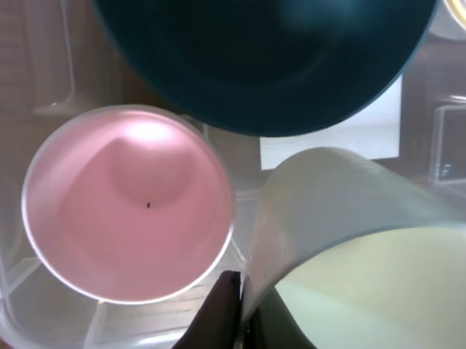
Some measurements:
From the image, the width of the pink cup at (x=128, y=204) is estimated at 7.5 centimeters.
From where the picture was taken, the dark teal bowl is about 21.3 centimeters away.
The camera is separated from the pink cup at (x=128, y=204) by 19.4 centimeters.
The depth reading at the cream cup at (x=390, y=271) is 13.3 centimeters.
